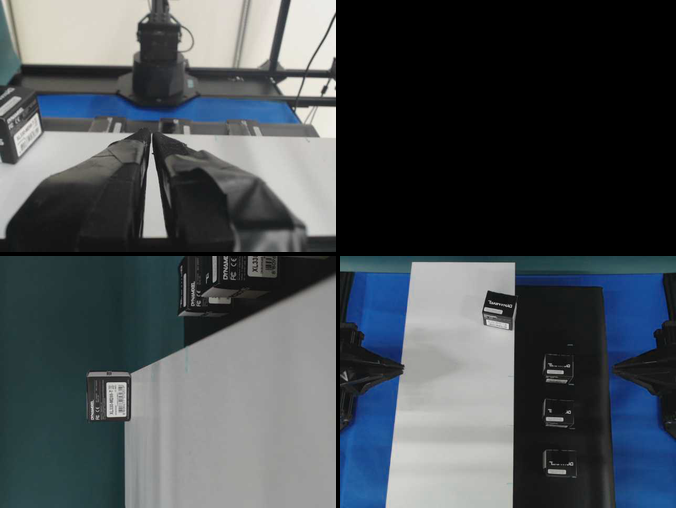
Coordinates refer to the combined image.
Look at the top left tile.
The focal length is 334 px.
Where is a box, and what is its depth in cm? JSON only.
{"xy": [18, 123], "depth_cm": 31.2}
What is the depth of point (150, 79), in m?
0.731
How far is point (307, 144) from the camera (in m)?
0.366
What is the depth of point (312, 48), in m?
1.550
